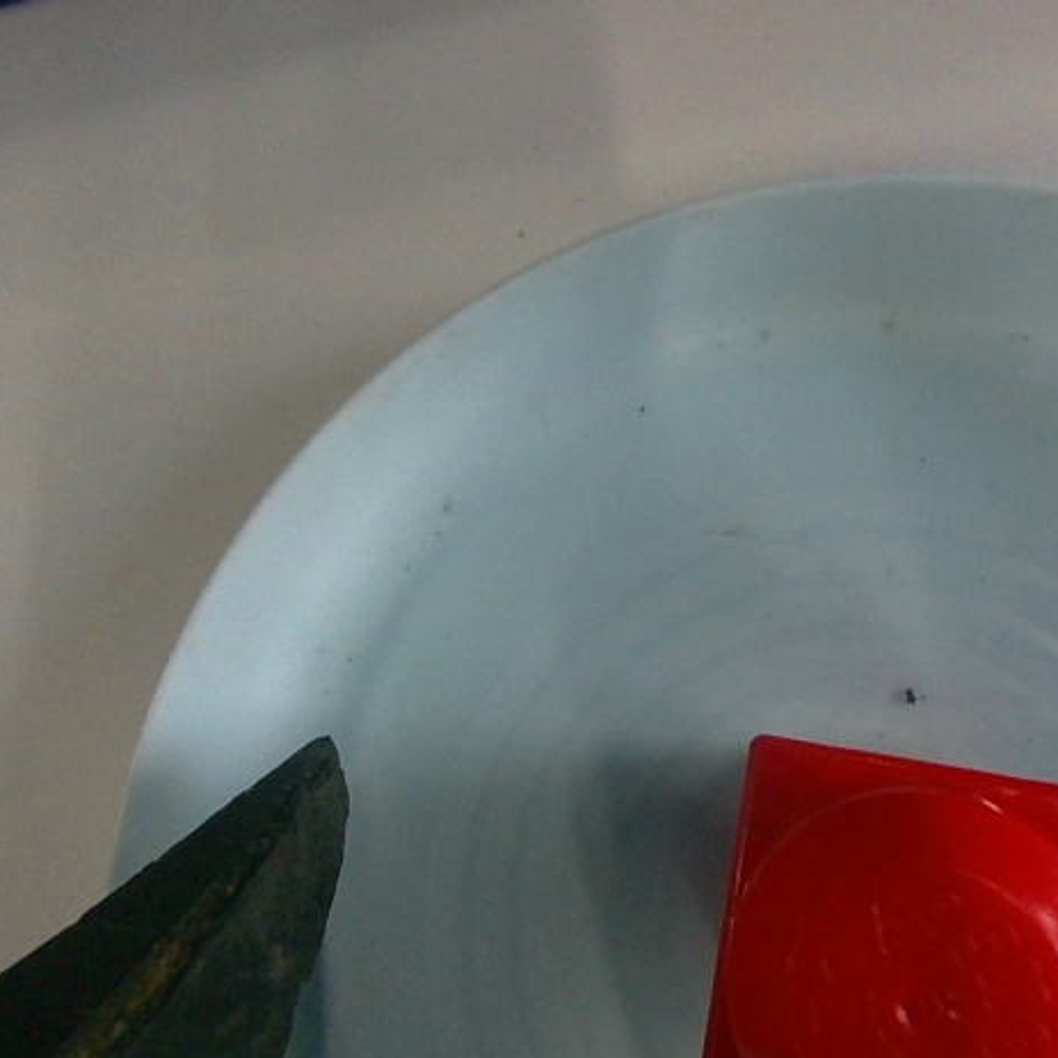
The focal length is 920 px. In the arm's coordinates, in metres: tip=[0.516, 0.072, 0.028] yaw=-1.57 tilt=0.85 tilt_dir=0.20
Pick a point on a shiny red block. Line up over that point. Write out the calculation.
Shiny red block: pixel (917, 947)
Spot straight below the gripper: (726, 774)
Error right in the picture ≈ 0.018 m
Error up in the picture ≈ -0.015 m
Picture right, in the arm's axes = (cos(yaw), sin(yaw)) = (cos(-1.57), sin(-1.57)) = (0.001, -1.000)
Picture up, in the arm's axes = (-sin(yaw), cos(yaw)) = (1.000, 0.001)
Move = error right × picture right + error up × picture up = 0.018 × (0.001, -1.000) + (-0.015) × (1.000, 0.001) = (-0.015, -0.018) m
Target = tip + move = (0.516, 0.072) + (-0.015, -0.018) = (0.501, 0.054) m
Distance to move = √((-0.015)² + (-0.018)²) = 0.023 m
Lined up before the move (within 0.02 m)? 0.023 ≥ 0.02, so no
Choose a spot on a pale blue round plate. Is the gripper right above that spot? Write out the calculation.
Pale blue round plate: pixel (787, 458)
Spot straight below the gripper: (726, 774)
Error right in the picture ≈ 0.007 m
Error up in the picture ≈ 0.045 m
Picture right, in the arm's axes = (cos(yaw), sin(yaw)) = (cos(-1.57), sin(-1.57)) = (0.001, -1.000)
Picture up, in the arm's axes = (-sin(yaw), cos(yaw)) = (1.000, 0.001)
Move = error right × picture right + error up × picture up = 0.007 × (0.001, -1.000) + 0.045 × (1.000, 0.001) = (0.045, -0.007) m
Target = tip + move = (0.516, 0.072) + (0.045, -0.007) = (0.561, 0.065) m
Distance to move = √(0.045² + (-0.007)²) = 0.046 m
Lined up (within 0.02 m)? 0.046 ≥ 0.02, so no
